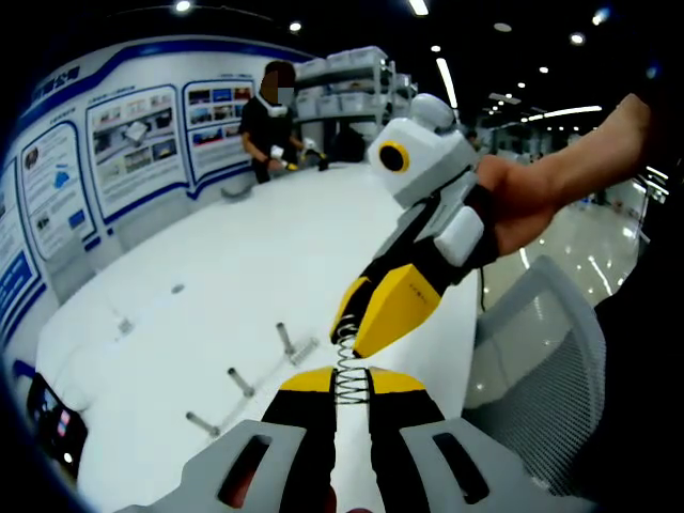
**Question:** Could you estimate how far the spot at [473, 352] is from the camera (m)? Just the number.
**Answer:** 0.306

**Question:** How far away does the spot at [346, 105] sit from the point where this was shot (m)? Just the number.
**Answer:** 2.065

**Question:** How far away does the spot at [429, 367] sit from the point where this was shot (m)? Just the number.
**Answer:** 0.268

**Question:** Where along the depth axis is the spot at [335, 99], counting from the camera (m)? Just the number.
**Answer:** 2.084

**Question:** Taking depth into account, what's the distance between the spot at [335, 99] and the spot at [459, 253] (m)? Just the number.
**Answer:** 2.686

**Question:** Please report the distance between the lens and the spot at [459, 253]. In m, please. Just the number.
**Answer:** 0.113

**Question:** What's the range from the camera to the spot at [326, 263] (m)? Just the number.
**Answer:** 0.495

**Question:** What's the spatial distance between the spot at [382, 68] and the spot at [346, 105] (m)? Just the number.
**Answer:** 0.598

